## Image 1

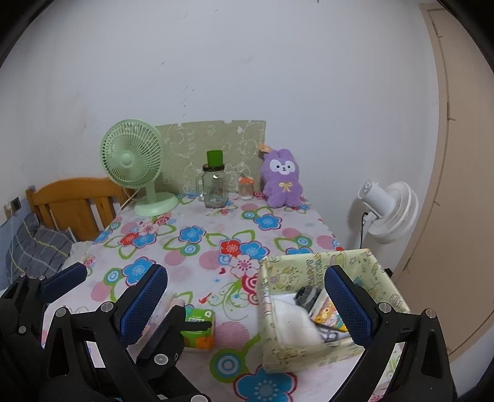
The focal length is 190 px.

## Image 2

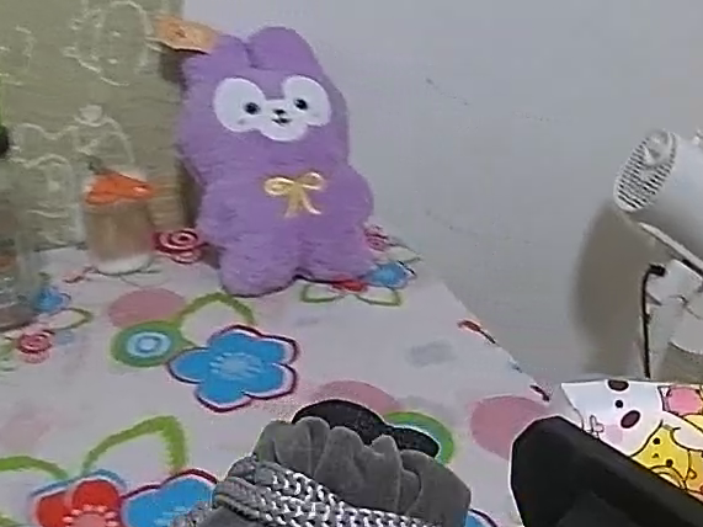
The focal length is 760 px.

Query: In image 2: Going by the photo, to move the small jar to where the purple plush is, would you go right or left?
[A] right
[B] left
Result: A
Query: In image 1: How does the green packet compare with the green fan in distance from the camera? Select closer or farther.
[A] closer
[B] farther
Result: A
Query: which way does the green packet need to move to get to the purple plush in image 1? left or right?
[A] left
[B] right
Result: B
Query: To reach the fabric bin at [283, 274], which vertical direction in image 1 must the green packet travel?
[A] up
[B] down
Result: A
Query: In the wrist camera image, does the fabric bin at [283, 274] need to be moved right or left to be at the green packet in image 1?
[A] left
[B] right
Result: A
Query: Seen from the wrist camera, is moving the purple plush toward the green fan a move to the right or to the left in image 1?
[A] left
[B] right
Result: A
